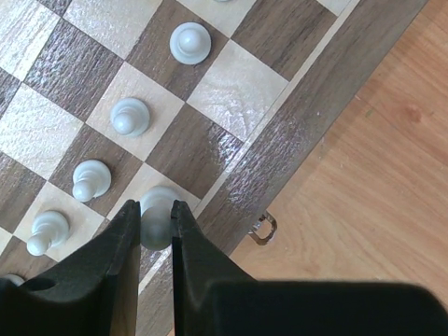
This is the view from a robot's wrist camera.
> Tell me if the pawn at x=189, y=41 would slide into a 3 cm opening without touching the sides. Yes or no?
yes
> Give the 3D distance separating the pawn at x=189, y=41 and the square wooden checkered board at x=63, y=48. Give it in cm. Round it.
5 cm
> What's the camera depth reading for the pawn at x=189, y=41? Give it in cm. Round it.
15 cm
